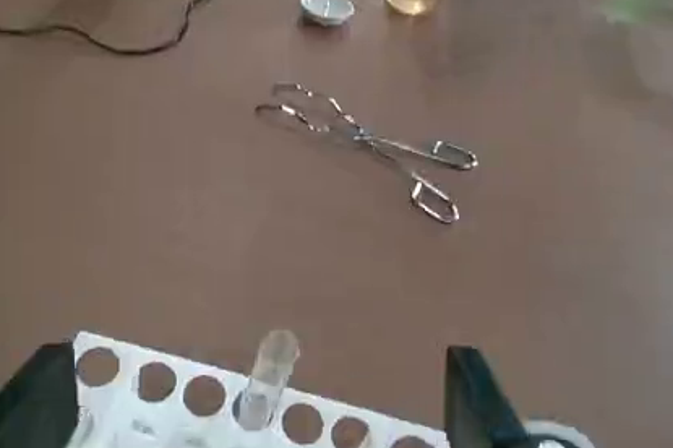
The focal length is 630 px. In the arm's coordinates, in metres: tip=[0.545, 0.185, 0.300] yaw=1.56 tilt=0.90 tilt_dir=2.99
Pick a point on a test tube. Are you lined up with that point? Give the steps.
Test tube: pixel (266, 369)
Going straight down, the gripper lands: below the image
Gap right in the image ≈ 0.017 m
Gap up in the image ≈ 0.063 m
Image right, in the arm's axes = (cos(yaw), sin(yaw)) = (cos(1.56), sin(1.56)) = (0.011, 1.000)
Image up, in the arm's axes = (-sin(yaw), cos(yaw)) = (-1.000, 0.011)
Move = gap right · image right + gap up · image up = 0.017 · (0.011, 1.000) + 0.063 · (-1.000, 0.011) = (-0.063, 0.018) m
Target = tip + move = (0.545, 0.185) + (-0.063, 0.018) = (0.482, 0.203) m
Length of the move = √((-0.063)² + 0.018²) = 0.066 m
Lined up (within 0.02 m)? 0.066 ≥ 0.02, so no
